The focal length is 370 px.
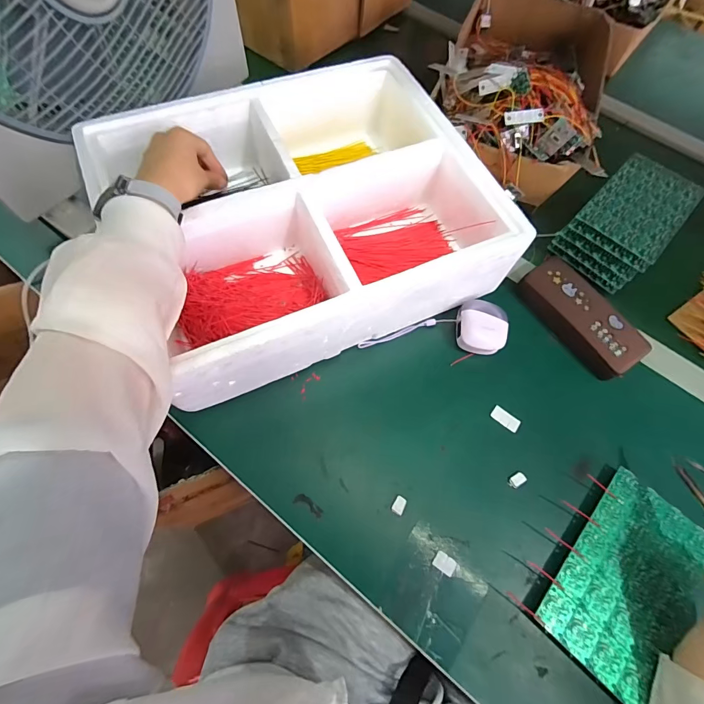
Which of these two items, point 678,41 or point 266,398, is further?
point 678,41

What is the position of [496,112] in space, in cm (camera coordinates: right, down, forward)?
(18.4, -30.7, 46.8)

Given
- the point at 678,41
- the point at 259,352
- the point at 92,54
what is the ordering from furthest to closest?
the point at 678,41, the point at 92,54, the point at 259,352

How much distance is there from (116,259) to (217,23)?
0.398m

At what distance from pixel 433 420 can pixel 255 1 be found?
0.675 meters

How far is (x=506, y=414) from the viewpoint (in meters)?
0.409

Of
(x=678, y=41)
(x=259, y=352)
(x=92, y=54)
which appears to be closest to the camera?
(x=259, y=352)

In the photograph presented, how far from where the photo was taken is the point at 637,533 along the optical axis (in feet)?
1.166

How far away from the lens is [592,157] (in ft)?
1.545

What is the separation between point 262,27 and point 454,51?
31.1 cm

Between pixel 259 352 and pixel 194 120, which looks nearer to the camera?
pixel 259 352

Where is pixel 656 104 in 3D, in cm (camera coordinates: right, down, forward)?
(69.3, -56.5, 83.2)

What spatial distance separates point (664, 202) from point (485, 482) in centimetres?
43.2

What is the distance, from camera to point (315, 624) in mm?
395

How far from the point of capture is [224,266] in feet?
1.423

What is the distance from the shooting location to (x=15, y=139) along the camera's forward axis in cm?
38.1

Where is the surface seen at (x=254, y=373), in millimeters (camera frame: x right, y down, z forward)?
(-95, 21, 358)

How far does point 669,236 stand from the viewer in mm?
452

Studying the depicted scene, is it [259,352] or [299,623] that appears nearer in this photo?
[259,352]

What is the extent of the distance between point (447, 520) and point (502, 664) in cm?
12.1

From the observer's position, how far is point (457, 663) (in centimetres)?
32.0

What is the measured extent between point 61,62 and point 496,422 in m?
0.567

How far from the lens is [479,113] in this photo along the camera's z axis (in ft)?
1.557
